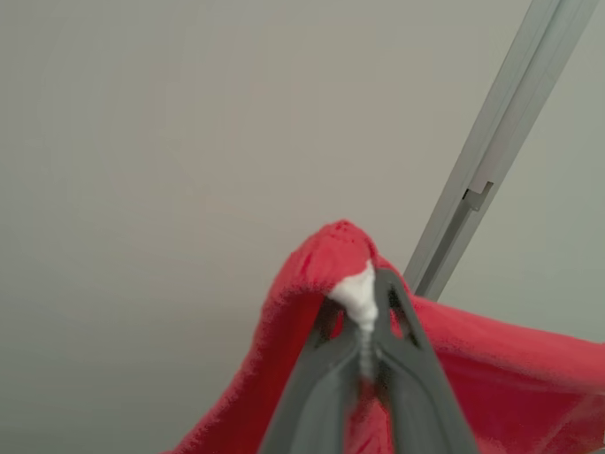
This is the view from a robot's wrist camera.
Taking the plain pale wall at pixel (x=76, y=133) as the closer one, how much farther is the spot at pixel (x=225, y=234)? Just about 6.3 cm.
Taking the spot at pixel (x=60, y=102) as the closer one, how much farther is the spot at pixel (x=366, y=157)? Just about 7.3 cm.
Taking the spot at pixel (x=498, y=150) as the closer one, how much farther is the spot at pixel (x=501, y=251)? Just about 6.8 cm.
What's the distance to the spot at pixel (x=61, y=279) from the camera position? Somewhere near 38.1 cm.
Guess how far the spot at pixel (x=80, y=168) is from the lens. Approximately 34.5 cm.
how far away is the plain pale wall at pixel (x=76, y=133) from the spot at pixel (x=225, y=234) That's roughly 13.2 cm.
